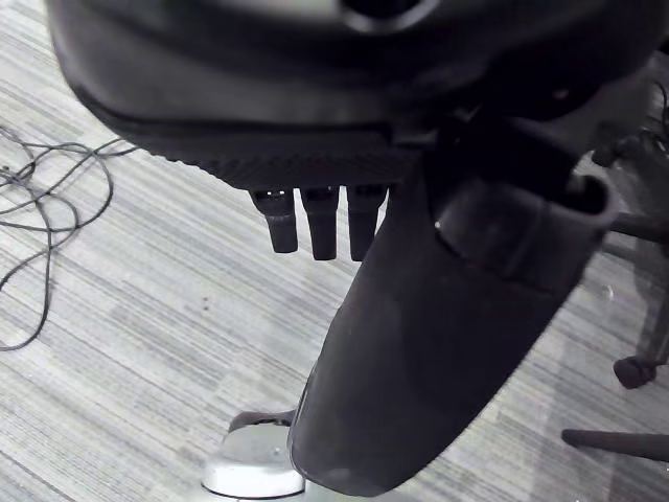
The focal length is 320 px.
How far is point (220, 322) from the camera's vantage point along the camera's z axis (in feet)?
1.75

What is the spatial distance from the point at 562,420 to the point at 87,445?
0.79 metres

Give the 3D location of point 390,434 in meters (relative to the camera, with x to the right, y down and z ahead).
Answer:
(0.008, 0.037, 0.067)

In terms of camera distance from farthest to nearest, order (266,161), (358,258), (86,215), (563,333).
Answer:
(563,333), (86,215), (358,258), (266,161)

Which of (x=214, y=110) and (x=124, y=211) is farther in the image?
(x=124, y=211)

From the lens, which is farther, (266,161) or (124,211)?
(124,211)

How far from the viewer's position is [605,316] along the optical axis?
0.70 meters

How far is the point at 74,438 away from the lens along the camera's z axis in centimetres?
43.9

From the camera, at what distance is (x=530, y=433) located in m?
0.58

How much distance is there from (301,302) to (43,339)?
0.39 metres

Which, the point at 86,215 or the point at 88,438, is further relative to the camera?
the point at 86,215

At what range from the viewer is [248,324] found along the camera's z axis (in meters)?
0.54

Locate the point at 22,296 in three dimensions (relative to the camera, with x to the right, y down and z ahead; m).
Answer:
(-0.515, 0.055, 0.487)

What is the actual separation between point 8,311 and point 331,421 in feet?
2.17

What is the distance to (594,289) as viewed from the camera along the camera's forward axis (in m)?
0.72

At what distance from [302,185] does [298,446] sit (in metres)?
0.07

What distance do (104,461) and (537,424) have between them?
711 millimetres

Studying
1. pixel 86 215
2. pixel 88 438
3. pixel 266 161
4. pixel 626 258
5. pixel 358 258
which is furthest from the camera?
pixel 626 258

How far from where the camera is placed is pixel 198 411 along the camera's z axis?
48.6 cm

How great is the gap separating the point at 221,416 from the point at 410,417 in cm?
52.1

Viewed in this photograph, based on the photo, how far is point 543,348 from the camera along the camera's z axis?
25.22 inches

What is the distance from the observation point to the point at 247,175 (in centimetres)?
8.1

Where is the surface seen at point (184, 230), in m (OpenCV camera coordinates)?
(-0.301, -0.057, 0.571)
